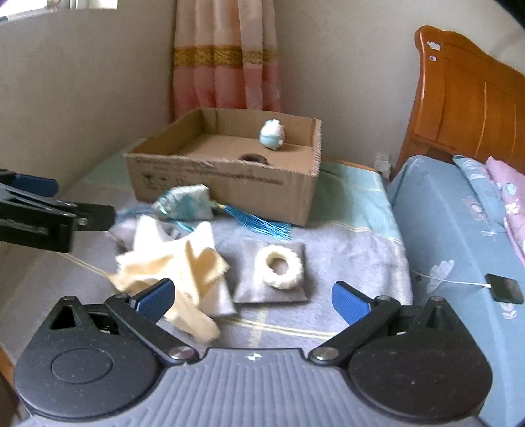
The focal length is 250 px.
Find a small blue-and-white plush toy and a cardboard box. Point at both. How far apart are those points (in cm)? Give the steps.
Small blue-and-white plush toy: at (272, 132), depth ≈ 41.9 cm
Cardboard box: at (199, 148), depth ≈ 44.0 cm
Difference in the image plane ≈ 13.8 cm
Depth difference = 44.0 - 41.9 = 2.1 cm
Straight-line distance = √(difference in the image plane² + depth difference²) = √(13.8² + 2.1²) = 14.0 cm
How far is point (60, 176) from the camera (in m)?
0.358
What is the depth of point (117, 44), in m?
0.389
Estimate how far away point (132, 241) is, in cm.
24.6
